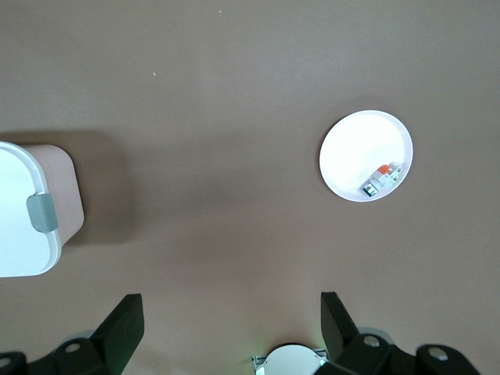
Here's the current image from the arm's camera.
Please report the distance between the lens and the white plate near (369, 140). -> 23.9 in
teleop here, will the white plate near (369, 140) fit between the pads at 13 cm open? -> no
